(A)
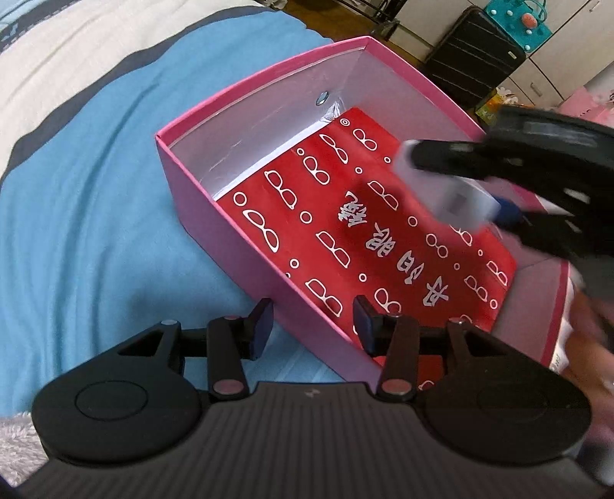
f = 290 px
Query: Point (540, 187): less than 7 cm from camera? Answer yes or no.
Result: no
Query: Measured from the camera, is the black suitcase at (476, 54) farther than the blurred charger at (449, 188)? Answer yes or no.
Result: yes
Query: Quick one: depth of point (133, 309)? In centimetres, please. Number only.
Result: 17.5
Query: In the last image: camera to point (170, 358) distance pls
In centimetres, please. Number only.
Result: 7.0
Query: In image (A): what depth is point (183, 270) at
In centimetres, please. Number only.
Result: 20.0
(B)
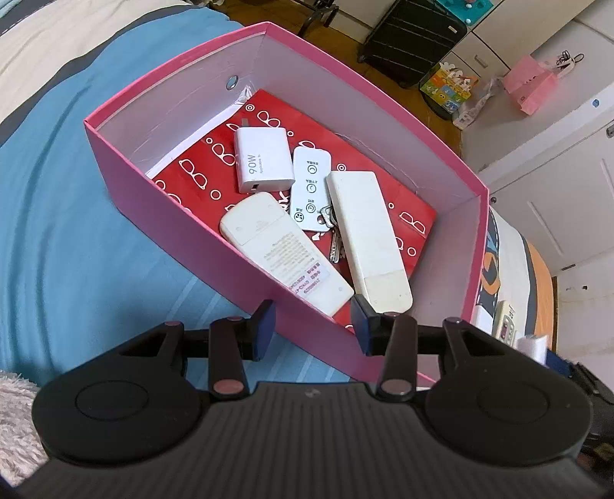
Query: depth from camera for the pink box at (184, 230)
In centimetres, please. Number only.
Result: 15.2
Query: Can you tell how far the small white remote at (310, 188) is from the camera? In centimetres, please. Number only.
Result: 26.0
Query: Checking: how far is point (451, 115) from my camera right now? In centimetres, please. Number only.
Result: 144.5
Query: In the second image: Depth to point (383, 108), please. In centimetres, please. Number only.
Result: 24.2
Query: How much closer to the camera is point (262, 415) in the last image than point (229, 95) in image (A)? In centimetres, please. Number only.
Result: 9.4
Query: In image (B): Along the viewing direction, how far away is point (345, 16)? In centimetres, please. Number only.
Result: 120.0
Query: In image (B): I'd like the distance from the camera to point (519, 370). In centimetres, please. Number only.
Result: 5.6
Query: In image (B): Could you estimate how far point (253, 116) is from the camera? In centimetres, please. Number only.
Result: 26.8
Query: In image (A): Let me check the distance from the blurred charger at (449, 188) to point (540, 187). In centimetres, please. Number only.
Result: 4.8
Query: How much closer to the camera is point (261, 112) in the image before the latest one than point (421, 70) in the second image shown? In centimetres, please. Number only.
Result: 102.3
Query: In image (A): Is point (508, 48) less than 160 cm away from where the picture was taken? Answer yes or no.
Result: yes
